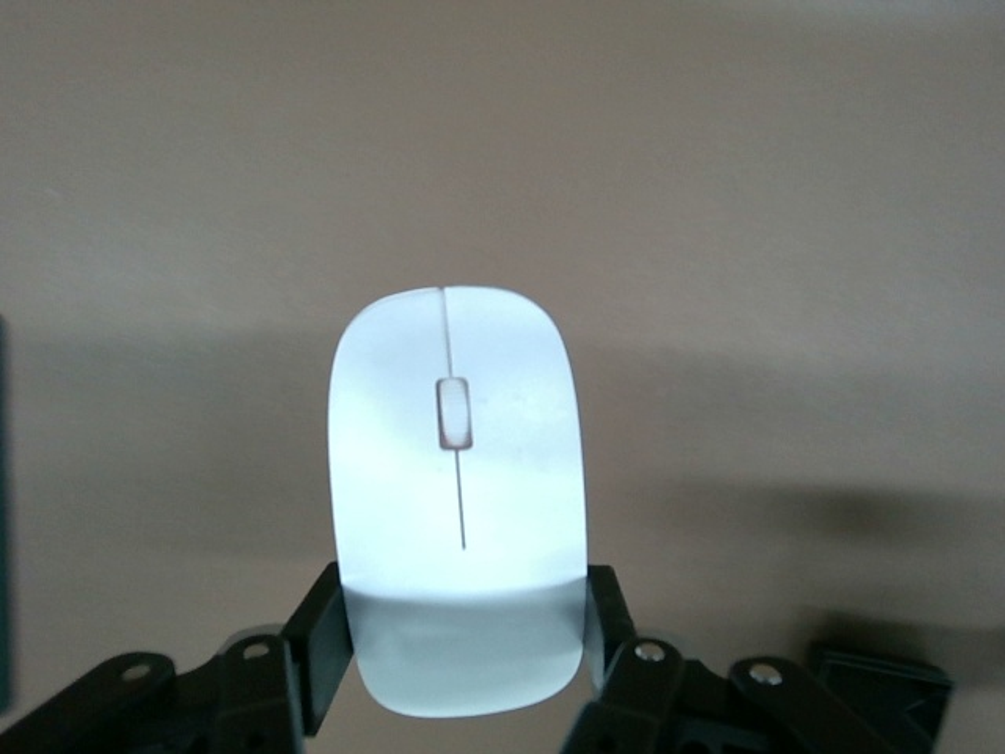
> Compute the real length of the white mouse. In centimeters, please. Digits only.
11
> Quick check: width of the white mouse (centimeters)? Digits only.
6
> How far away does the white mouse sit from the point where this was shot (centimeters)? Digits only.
14
